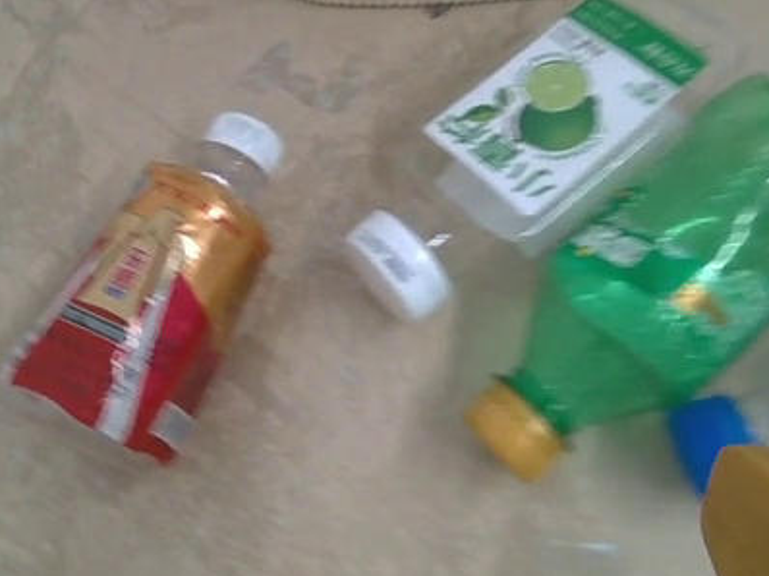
### 0.03 metres wide hole, the red-and-gold labelled bottle near x=161, y=302 pass or not
Answer yes or no.
no

### What's the span of the red-and-gold labelled bottle near x=161, y=302 along its longest direction? I need it in m.
about 0.126 metres

### Which is at a greater distance from the camera, the lime label near x=541, y=122 or the crumpled green bottle near x=702, y=244?
the lime label

